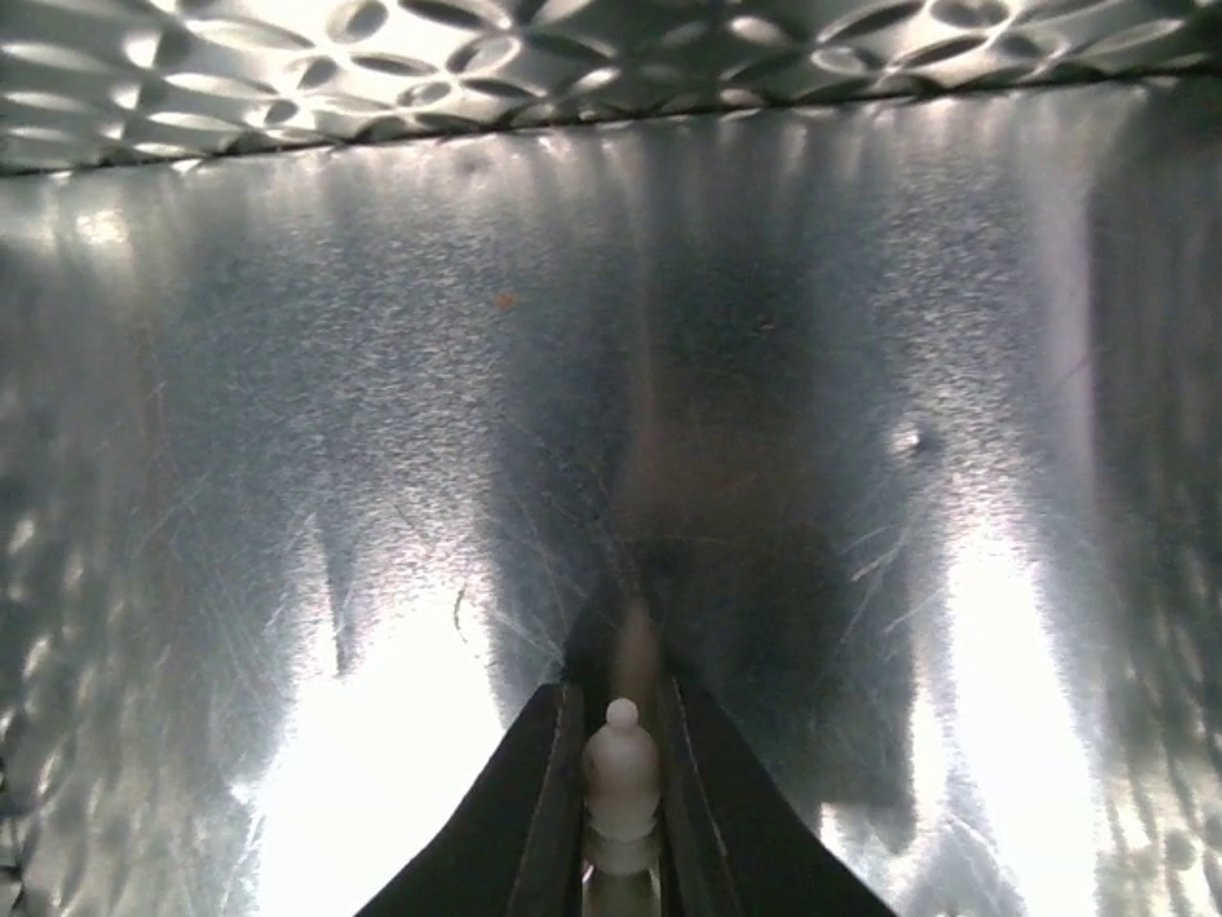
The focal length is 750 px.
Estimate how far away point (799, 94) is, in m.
0.082
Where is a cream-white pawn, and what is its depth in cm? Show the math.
Position in the image: (621, 753)
Opposite edges: (622, 698), (622, 874)
Apparent size = 874 − 698 = 176 px
Actual size ≈ 2.0 cm
Distance = focal length × actual size ÷ apparent size = 750 × 2.0 ÷ 176 = 8.5 cm
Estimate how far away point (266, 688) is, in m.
0.103
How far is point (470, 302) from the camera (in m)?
0.093
